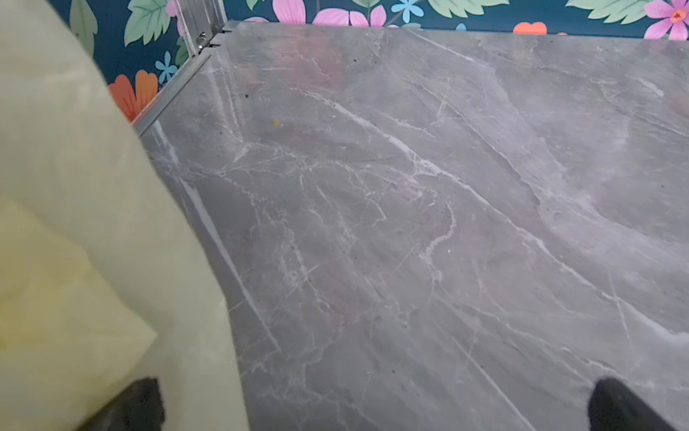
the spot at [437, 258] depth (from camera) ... 23.3 centimeters
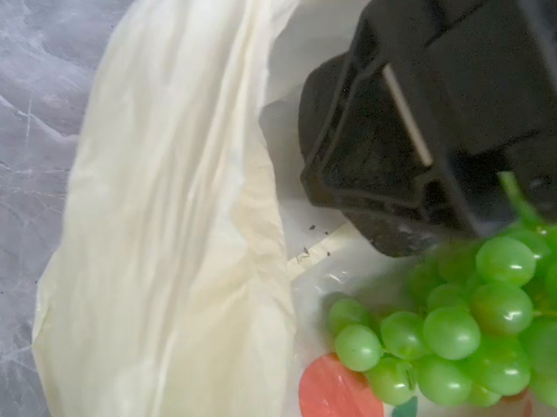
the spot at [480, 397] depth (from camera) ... 16.5 centimeters
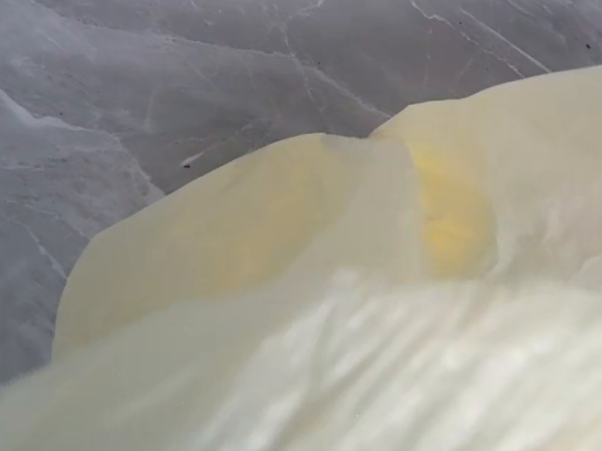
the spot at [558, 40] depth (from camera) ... 36.9 centimeters
